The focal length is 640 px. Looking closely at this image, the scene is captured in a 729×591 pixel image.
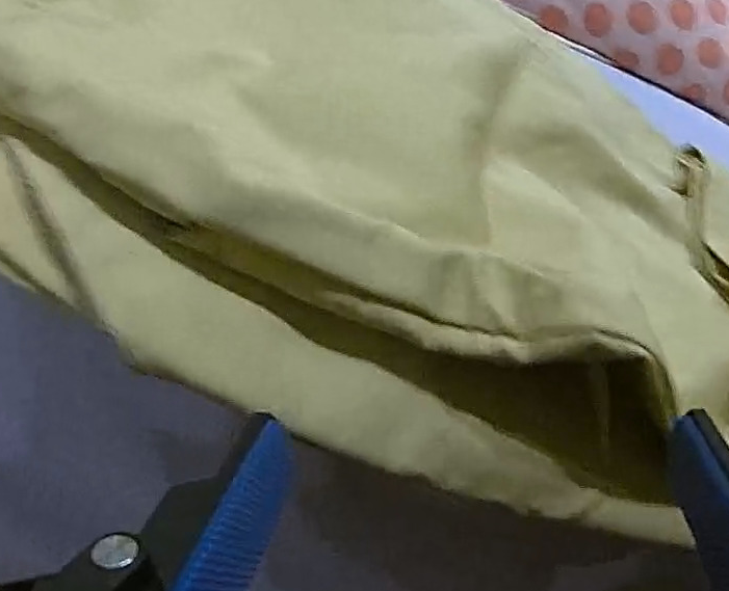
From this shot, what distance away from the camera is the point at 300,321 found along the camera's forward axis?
0.457ft

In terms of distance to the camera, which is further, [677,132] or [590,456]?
[677,132]

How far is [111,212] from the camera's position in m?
0.13

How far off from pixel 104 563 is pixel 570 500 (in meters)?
0.10

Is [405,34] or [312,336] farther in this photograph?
[405,34]

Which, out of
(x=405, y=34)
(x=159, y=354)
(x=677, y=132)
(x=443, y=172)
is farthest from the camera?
(x=677, y=132)

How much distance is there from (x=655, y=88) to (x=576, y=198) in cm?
34.1

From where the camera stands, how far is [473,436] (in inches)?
5.45

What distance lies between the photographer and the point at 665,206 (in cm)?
23.6

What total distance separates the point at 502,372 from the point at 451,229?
41 mm

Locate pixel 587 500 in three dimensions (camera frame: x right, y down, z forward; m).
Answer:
(0.051, 0.049, 0.139)

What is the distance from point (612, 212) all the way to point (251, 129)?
0.14m

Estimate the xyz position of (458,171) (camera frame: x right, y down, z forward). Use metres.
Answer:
(0.027, -0.036, 0.180)

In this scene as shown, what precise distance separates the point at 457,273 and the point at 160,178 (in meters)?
0.07

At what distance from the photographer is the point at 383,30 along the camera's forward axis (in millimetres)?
206

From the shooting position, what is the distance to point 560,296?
135mm

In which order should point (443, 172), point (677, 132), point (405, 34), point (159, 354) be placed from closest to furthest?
point (159, 354), point (443, 172), point (405, 34), point (677, 132)

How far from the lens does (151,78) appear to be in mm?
156

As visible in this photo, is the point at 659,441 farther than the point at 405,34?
No

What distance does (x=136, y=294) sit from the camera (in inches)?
5.05

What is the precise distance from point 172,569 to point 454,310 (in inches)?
3.20

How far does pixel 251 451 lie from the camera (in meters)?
0.10

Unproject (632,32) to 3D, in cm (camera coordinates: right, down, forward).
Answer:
(21.6, -21.9, 46.1)
